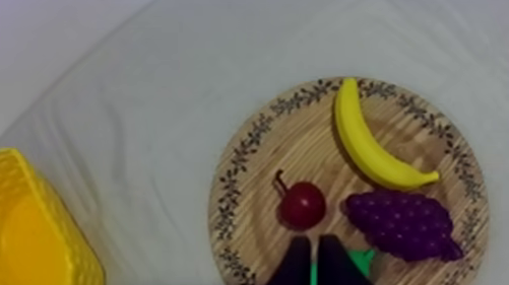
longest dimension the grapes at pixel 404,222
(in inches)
4.6
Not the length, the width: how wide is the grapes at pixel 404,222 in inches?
2.9
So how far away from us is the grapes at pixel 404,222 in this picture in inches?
15.8
